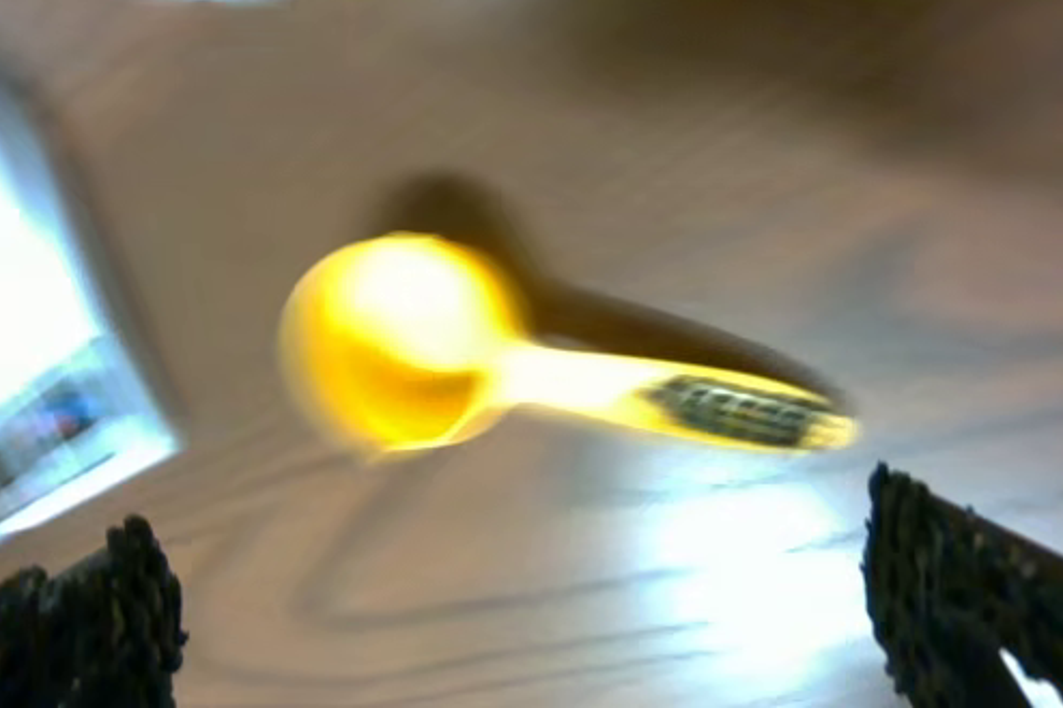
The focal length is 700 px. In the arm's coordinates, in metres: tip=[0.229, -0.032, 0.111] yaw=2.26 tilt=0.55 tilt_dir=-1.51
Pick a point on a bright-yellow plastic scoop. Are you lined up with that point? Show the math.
Bright-yellow plastic scoop: pixel (412, 360)
Going straight down, the gripper lands at: (681, 398)
Gap right in the image ~ -0.093 m
Gap up in the image ~ 0.003 m
Image right, in the arm's axes = (cos(yaw), sin(yaw)) = (cos(2.26), sin(2.26)) = (-0.636, 0.772)
Image up, in the arm's axes = (-sin(yaw), cos(yaw)) = (-0.772, -0.636)
Move = gap right * image right + gap up * image up = -0.093 * (-0.636, 0.772) + 0.003 * (-0.772, -0.636) = (0.057, -0.074) m
New position = tip + move = (0.229, -0.032) + (0.057, -0.074) = (0.286, -0.106) m
Length of the move = sqrt(0.057**2 + (-0.074)**2) = 0.093 m
Lined up (within 0.02 m)? 0.093 >= 0.02, so no
